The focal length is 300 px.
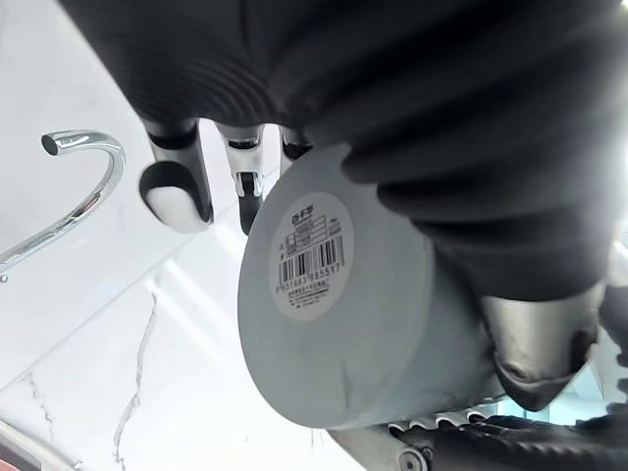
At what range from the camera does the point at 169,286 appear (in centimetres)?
56.0

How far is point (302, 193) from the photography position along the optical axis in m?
0.102

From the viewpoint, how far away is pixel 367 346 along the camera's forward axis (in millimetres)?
78

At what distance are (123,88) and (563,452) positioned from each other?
0.140 metres

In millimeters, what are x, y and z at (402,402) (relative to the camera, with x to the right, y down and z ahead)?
(20, 41, 77)

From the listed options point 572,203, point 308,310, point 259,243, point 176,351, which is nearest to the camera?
point 572,203

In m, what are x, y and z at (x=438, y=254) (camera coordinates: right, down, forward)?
(0.027, 0.002, 0.069)

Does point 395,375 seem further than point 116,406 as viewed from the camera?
No

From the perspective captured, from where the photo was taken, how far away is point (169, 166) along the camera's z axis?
10.4 cm

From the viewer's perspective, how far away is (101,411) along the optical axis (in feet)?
1.524

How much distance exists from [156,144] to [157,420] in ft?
1.888

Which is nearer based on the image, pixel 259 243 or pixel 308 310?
pixel 308 310

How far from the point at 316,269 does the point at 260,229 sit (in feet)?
0.125

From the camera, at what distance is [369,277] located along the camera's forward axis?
8.0 centimetres

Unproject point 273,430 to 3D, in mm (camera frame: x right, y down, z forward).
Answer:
(-108, 398, 635)

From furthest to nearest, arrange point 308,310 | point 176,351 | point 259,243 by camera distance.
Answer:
point 176,351 → point 259,243 → point 308,310

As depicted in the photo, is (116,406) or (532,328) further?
(116,406)

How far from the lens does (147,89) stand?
0.073 meters

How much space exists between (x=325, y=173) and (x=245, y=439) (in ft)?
2.198

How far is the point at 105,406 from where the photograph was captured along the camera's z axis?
46.9 cm

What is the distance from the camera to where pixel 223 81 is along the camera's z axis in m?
0.067

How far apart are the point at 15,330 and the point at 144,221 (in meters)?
0.238

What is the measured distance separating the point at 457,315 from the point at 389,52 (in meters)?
0.060
